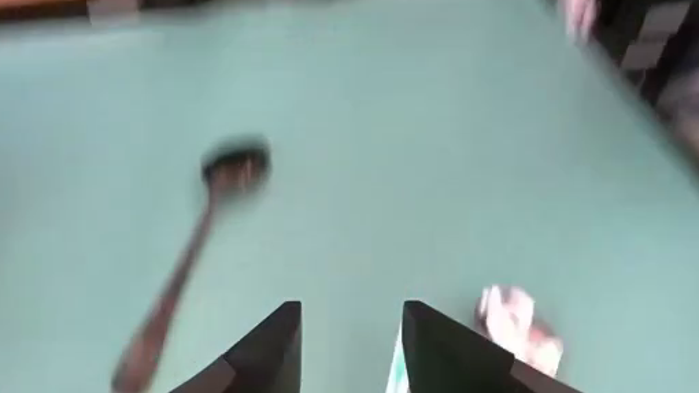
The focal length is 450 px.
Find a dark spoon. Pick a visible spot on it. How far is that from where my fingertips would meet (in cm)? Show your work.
Where the fingertips would meet: at (350, 318), depth ~ 11.0 cm
Dark spoon: at (237, 167), depth ~ 31.4 cm
Forward = object depth - fingertip depth = 31.4 - 11.0 = 20.4 cm
Right of the fingertips ~ -6.1 cm
Down from the fingertips ~ -7.1 cm
Total distance = sqrt(forward**2 + right**2 + down**2) = sqrt(20.4**2 + (-6.1)**2 + (-7.1)**2) = 22.4 cm
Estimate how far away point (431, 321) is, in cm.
9.1
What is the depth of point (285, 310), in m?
0.10
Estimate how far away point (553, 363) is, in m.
0.21
